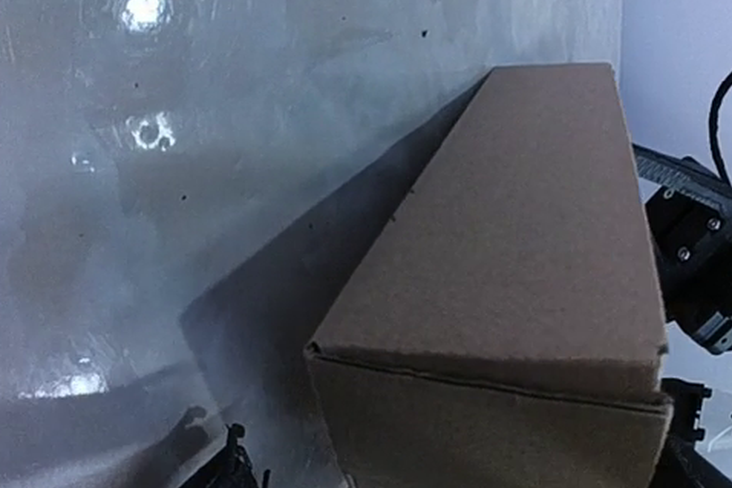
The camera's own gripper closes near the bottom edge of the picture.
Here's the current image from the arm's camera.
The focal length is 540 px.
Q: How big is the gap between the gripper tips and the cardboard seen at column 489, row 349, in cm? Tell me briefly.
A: About 3.6 cm from the cardboard seen at column 489, row 349.
